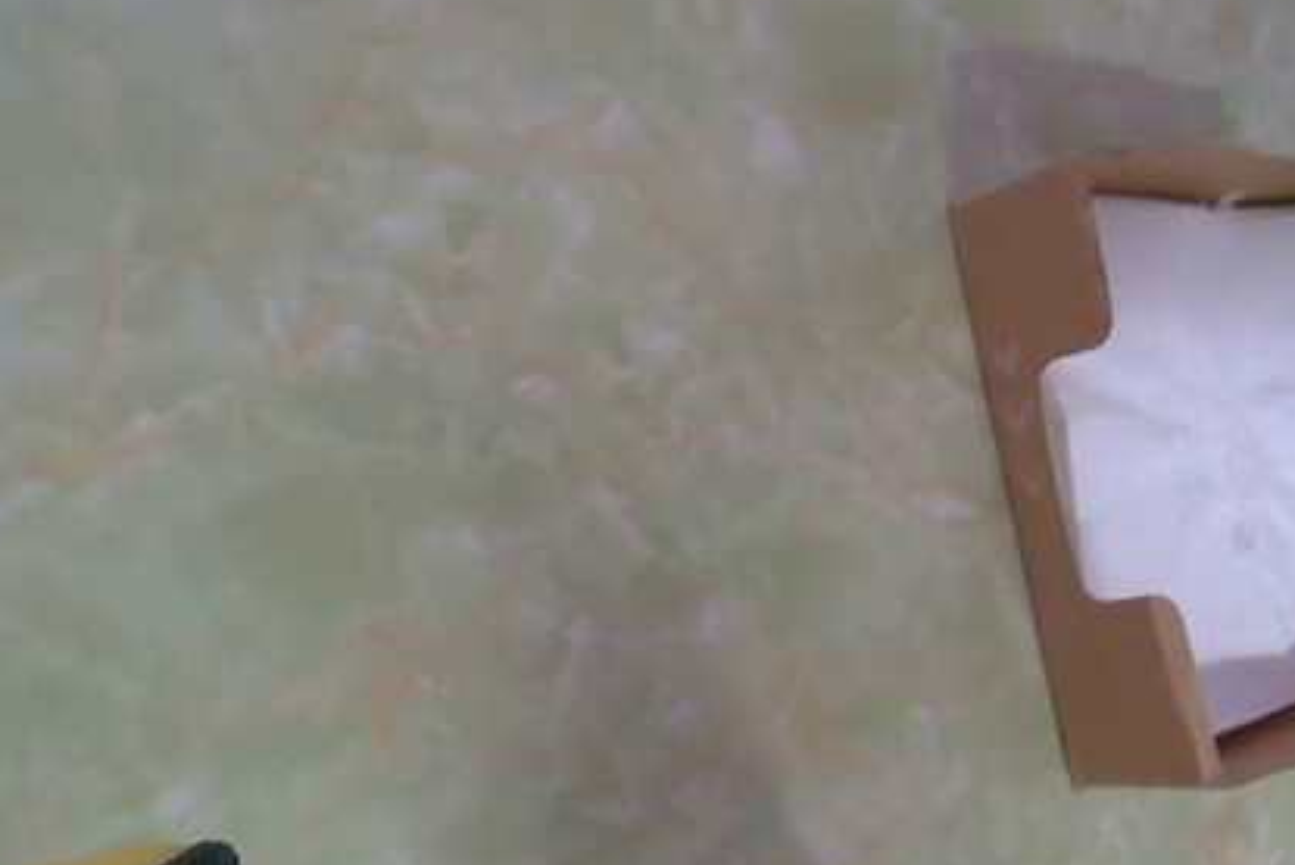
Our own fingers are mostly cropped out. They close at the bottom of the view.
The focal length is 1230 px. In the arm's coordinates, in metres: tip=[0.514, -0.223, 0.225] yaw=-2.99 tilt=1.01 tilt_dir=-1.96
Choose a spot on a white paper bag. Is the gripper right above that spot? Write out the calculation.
White paper bag: at (1212, 435)
Spot straight below the gripper: (196, 816)
Error right in the image ~ 0.334 m
Error up in the image ~ 0.147 m
Image right, in the arm's axes = (cos(yaw), sin(yaw)) = (cos(-2.99), sin(-2.99)) = (-0.989, -0.151)
Image up, in the arm's axes = (-sin(yaw), cos(yaw)) = (0.151, -0.989)
Move = error right * image right + error up * image up = 0.334 * (-0.989, -0.151) + 0.147 * (0.151, -0.989) = (-0.308, -0.196) m
New position = tip + move = (0.514, -0.223) + (-0.308, -0.196) = (0.206, -0.419) m
Length of the move = sqrt((-0.308)**2 + (-0.196)**2) = 0.365 m
Lined up (within 0.02 m)? 0.365 >= 0.02, so no
